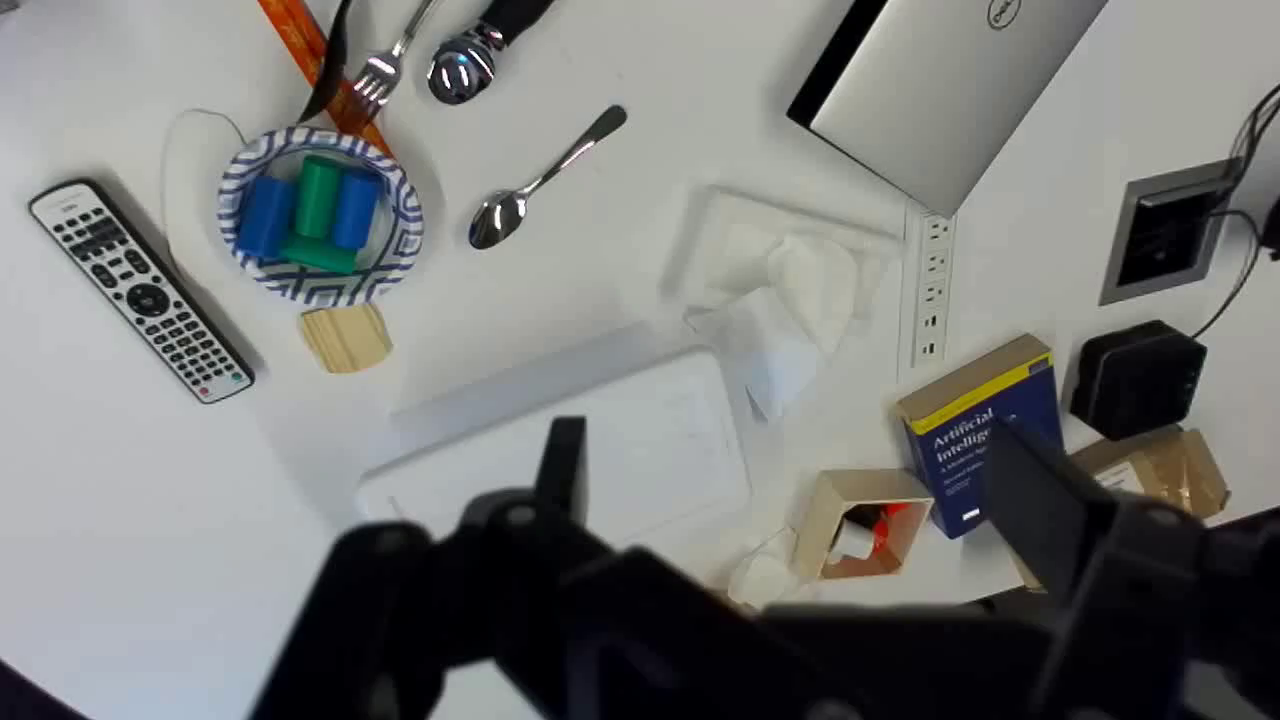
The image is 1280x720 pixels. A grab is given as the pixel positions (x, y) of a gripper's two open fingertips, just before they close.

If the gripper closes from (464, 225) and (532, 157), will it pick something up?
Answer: No

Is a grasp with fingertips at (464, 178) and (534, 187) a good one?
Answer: No

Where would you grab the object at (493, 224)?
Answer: [[480, 191], [508, 244]]

